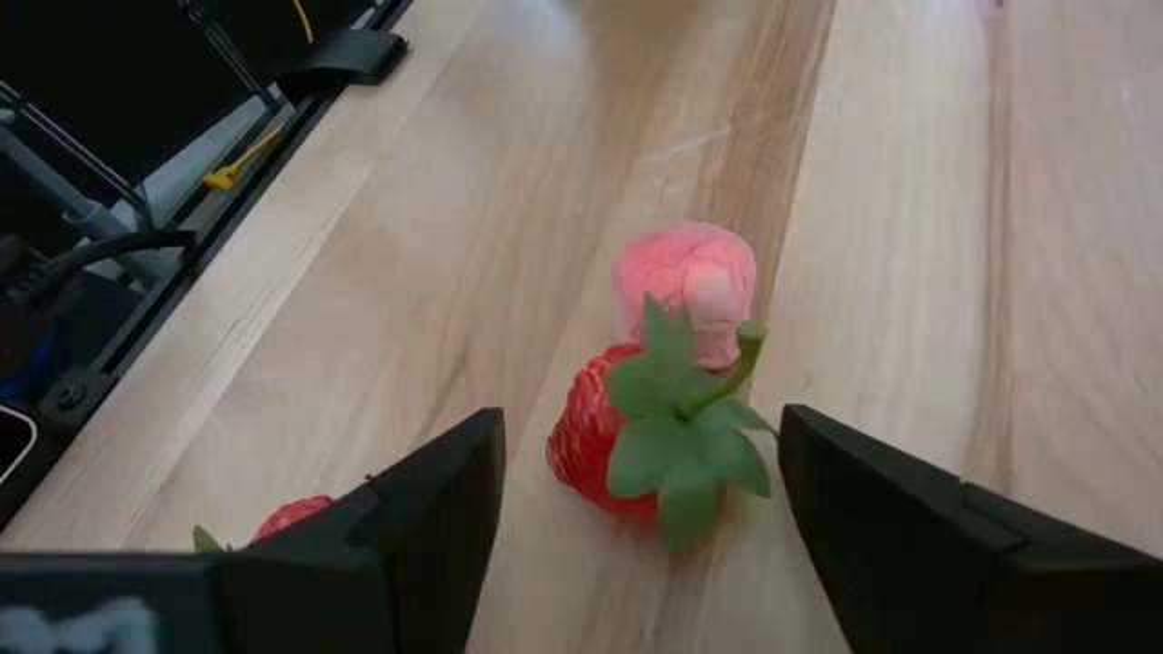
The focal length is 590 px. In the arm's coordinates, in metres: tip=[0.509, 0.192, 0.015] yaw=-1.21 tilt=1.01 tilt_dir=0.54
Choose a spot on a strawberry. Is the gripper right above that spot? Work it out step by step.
Strawberry: at (627, 436)
Spot straight below the gripper: (640, 430)
Error right in the image: about 0.000 m
Error up in the image: about -0.009 m
Image right, in the arm's axes = (cos(yaw), sin(yaw)) = (cos(-1.21), sin(-1.21)) = (0.353, -0.936)
Image up, in the arm's axes = (-sin(yaw), cos(yaw)) = (0.936, 0.353)
Move = error right * image right + error up * image up = 0.000 * (0.353, -0.936) + (-0.009) * (0.936, 0.353) = (-0.008, -0.003) m
Target = tip + move = (0.509, 0.192) + (-0.008, -0.003) = (0.501, 0.189) m
Length of the move = sqrt((-0.008)^2 + (-0.003)^2) = 0.009 m
Lined up (within 0.02 m)? 0.009 < 0.02, so yes
